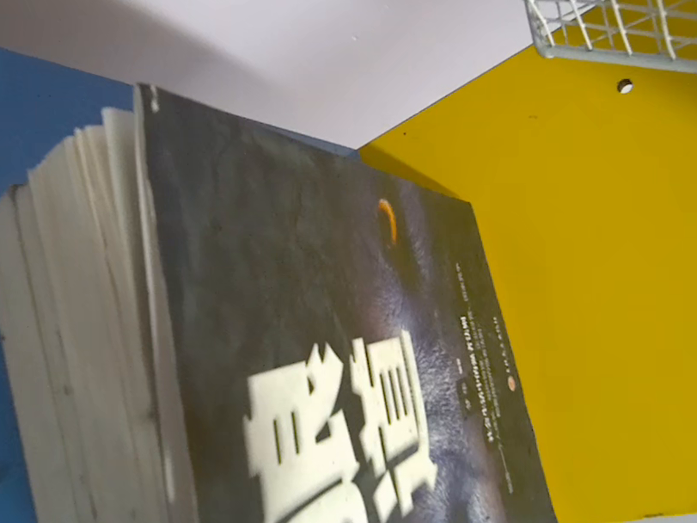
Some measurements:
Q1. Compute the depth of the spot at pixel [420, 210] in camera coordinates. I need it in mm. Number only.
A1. 217

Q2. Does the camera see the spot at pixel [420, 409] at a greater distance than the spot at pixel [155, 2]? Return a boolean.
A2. false

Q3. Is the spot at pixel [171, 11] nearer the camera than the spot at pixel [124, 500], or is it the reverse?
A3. spot at pixel [124, 500]

